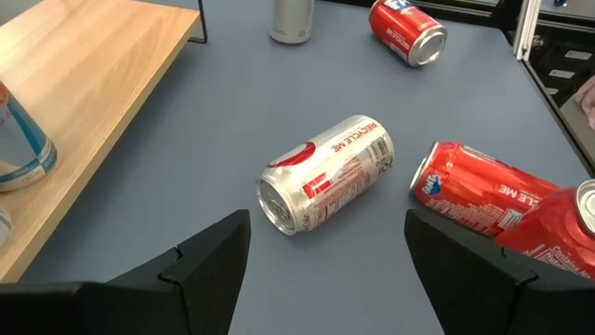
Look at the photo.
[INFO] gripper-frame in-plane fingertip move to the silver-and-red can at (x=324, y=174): right by 0.008 m and down by 0.027 m
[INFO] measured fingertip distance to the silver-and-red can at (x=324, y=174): 0.124 m
